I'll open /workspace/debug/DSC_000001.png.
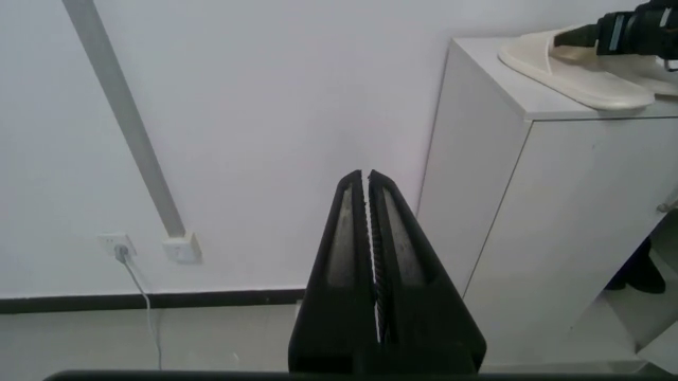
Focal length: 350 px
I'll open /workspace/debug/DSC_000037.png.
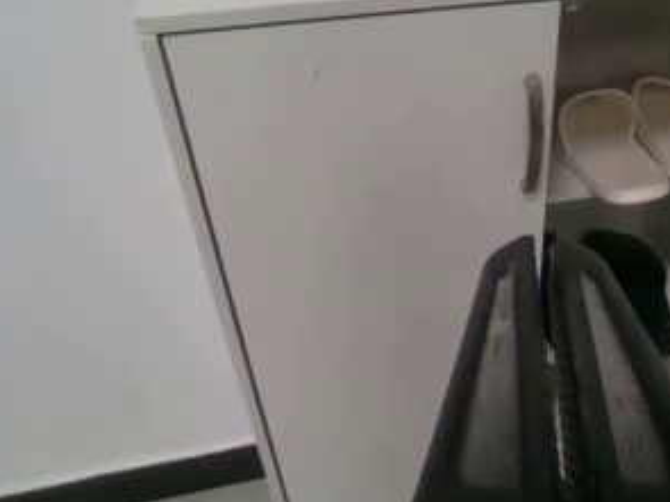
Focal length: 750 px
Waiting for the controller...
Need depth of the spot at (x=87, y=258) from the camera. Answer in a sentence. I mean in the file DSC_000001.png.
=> The distance from the camera to the spot at (x=87, y=258) is 0.801 metres.
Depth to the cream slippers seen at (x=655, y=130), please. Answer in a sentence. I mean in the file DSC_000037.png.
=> Relative to the camera, the cream slippers seen at (x=655, y=130) sit at a depth of 0.610 metres.
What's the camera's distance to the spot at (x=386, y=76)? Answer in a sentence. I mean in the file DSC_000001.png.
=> Looking through the camera, the spot at (x=386, y=76) is about 0.559 metres away.
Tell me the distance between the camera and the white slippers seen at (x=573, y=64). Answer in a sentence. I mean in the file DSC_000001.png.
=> The distance from the camera to the white slippers seen at (x=573, y=64) is 0.399 metres.
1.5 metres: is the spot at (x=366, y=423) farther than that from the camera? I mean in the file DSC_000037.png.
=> No
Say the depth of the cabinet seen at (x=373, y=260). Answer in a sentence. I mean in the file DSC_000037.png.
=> Relative to the camera, the cabinet seen at (x=373, y=260) sits at a depth of 0.506 metres.
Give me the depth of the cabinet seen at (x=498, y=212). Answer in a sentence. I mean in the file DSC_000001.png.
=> The camera is separated from the cabinet seen at (x=498, y=212) by 0.402 metres.
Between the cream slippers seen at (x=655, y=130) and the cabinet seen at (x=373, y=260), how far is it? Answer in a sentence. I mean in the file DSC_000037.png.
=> The cabinet seen at (x=373, y=260) and the cream slippers seen at (x=655, y=130) sit about 0.290 metres from each other.
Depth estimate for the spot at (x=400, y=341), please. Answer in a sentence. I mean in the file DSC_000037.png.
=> The depth of the spot at (x=400, y=341) is 0.555 metres.
